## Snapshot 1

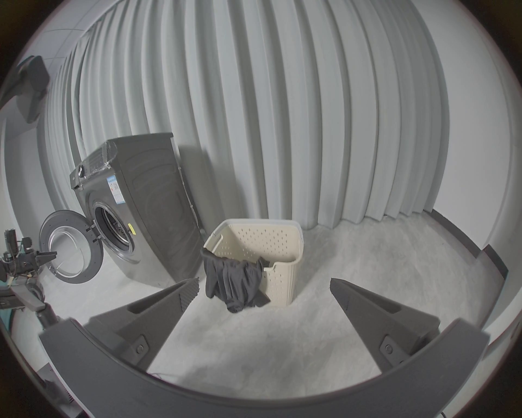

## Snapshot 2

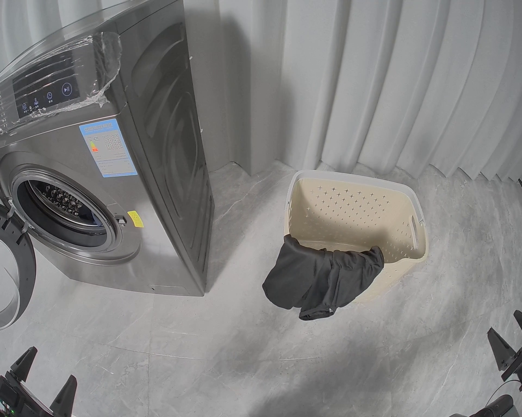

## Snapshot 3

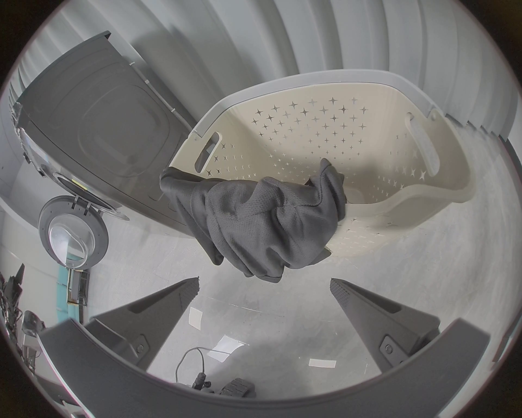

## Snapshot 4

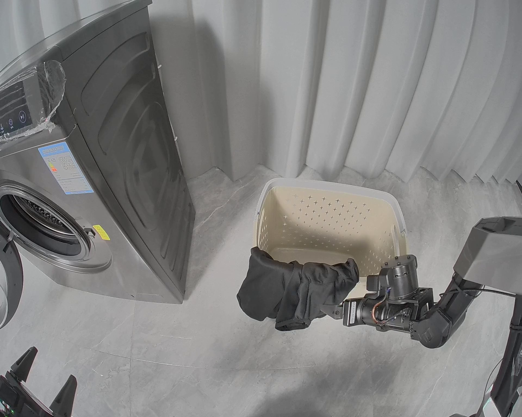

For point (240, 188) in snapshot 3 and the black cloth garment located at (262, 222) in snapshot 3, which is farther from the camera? point (240, 188) in snapshot 3
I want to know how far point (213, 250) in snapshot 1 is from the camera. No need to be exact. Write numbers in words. fifty-nine centimetres
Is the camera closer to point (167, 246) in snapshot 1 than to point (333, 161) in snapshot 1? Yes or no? yes
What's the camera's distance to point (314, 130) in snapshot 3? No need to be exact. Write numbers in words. twenty-nine centimetres
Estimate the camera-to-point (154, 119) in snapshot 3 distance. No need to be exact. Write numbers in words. thirty-six centimetres
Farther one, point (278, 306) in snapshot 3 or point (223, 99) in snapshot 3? point (278, 306) in snapshot 3
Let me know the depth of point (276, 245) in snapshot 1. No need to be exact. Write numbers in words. seventy-one centimetres
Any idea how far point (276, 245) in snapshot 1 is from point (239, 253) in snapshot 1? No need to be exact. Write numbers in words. twenty-two centimetres
